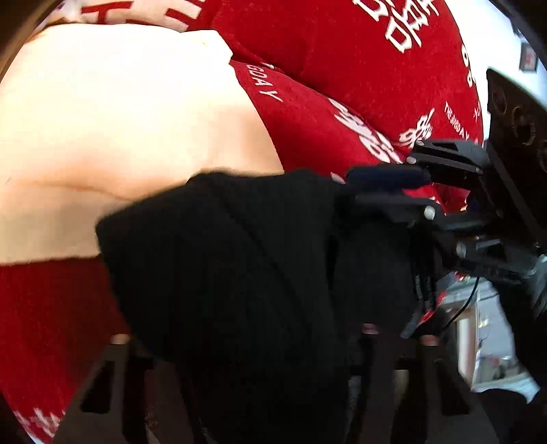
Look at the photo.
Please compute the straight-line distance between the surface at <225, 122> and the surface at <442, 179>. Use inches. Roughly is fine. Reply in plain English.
From the surface at <225, 122> to the surface at <442, 179> it is 8 in.
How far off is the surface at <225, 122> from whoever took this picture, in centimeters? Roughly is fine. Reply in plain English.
From the lens, the surface at <225, 122> is about 17 cm away.
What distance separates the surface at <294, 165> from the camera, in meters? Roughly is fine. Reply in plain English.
The camera is separated from the surface at <294, 165> by 0.20 m.
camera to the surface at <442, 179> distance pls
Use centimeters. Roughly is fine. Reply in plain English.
The distance between the lens and the surface at <442, 179> is 12 cm.
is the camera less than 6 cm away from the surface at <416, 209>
no
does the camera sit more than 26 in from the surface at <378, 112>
no
